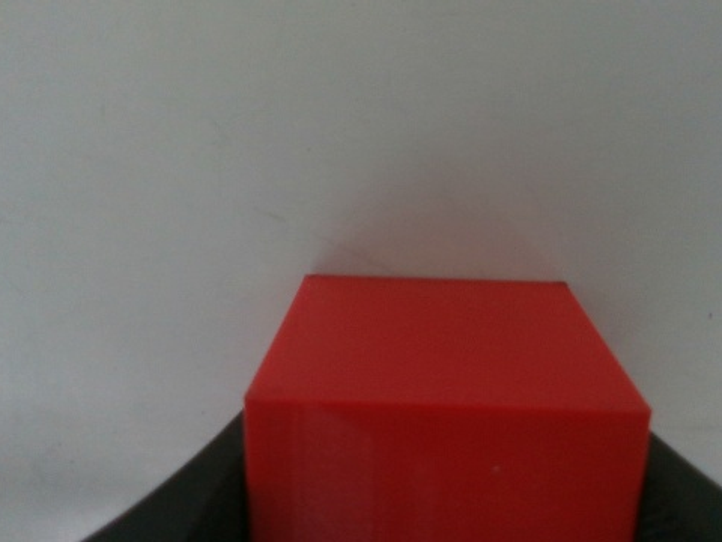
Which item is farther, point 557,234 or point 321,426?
point 557,234

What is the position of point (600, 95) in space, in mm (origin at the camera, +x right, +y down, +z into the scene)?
(43, -31, 120)

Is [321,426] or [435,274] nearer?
[321,426]

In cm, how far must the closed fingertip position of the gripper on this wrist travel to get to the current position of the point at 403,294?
2.9

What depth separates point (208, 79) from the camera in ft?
0.411

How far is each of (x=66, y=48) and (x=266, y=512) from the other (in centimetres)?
8.9

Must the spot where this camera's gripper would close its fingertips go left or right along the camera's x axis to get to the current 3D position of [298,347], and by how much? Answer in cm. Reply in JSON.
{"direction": "left", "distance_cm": 2.2}

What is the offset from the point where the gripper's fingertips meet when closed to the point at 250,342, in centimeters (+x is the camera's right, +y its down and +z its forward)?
(-3.5, -1.7, 2.5)

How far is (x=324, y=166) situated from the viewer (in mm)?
129

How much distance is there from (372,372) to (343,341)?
1.2 cm

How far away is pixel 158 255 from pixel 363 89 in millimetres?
52

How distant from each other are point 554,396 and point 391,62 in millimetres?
66

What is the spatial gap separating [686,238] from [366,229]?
6.1 cm

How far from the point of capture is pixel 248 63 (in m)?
0.124

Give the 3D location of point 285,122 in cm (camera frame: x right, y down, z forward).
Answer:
(-1.4, -2.7, 12.7)

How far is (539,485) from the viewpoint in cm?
9.0

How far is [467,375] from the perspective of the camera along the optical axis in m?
0.096

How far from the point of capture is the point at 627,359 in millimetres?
136

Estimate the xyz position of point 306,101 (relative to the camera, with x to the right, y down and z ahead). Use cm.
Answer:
(-1.0, -3.1, 12.5)

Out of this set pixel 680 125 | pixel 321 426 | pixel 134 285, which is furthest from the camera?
pixel 134 285

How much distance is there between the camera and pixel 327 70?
0.403 feet

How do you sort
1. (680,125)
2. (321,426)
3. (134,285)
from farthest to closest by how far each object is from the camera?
(134,285), (680,125), (321,426)

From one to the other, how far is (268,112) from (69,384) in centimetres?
7.4

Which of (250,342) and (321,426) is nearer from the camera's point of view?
(321,426)

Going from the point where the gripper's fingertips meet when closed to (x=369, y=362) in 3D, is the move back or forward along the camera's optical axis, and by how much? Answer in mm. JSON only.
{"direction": "back", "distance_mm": 18}

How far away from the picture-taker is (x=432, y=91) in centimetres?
12.2

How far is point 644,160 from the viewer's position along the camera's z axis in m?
0.123
